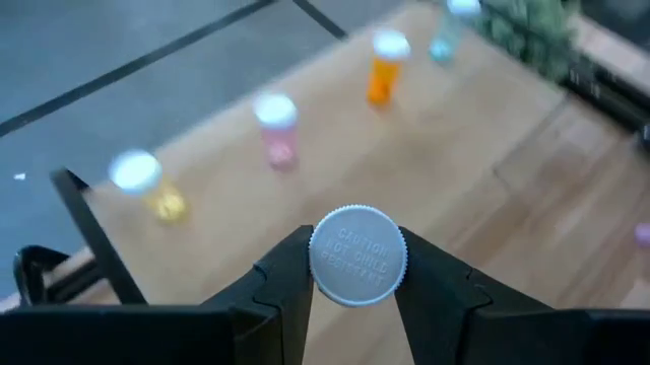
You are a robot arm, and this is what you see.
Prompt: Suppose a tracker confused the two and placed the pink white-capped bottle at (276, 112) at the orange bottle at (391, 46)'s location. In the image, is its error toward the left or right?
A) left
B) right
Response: B)

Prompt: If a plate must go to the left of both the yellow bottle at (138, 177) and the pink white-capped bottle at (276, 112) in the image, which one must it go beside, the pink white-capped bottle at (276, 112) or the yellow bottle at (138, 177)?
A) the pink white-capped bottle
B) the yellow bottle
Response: B)

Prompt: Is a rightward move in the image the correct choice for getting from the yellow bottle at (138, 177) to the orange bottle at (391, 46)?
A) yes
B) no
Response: A)

